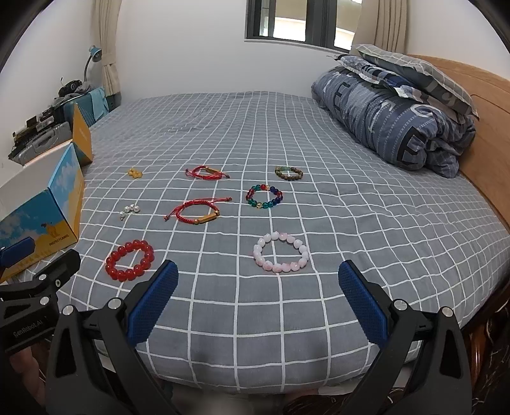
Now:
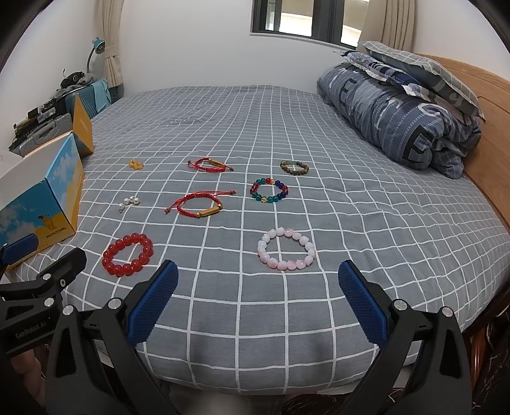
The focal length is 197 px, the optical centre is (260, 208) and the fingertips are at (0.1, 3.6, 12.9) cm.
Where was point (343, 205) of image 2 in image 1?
[336, 208]
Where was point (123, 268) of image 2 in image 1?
[126, 273]
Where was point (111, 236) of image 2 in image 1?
[113, 243]
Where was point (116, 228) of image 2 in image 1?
[118, 235]
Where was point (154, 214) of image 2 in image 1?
[154, 221]
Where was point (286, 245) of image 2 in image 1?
[280, 248]
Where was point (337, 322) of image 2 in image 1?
[330, 321]
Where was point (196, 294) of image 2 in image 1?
[196, 296]
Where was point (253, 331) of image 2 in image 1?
[250, 330]
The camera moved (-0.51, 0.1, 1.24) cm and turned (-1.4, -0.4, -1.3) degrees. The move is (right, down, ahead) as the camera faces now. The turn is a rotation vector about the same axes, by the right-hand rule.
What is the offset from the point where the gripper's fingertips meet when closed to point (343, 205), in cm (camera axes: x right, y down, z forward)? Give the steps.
Same point in image 1: (336, 208)
Lens distortion: small
Corrected for the turn = (336, 208) rotated by (1.4, 0.4, 1.3) degrees = (338, 205)
Disparity in x = 338 − 343 = -5 px, too small to triangulate
Depth ≈ 33.0 cm
Right of the camera ≈ 14.8 cm
Down from the camera ≈ -0.5 cm
Offset = (right, down, depth) − fingertips = (14.8, -0.5, 33.0) − (0.1, 3.6, 12.9) = (14.7, -4.1, 20.1) cm
Between the fingers? no
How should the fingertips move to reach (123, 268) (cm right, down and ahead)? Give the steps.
Same point in image 1: (126, 273)
Lens distortion: too large to triangulate
Depth ≈ 18.8 cm
Right of the camera ≈ -16.6 cm
Down from the camera ≈ 7.3 cm
Offset = (right, down, depth) − fingertips = (-16.6, 7.3, 18.8) − (0.1, 3.6, 12.9) = (-16.7, 3.7, 5.9) cm
Between the fingers? no
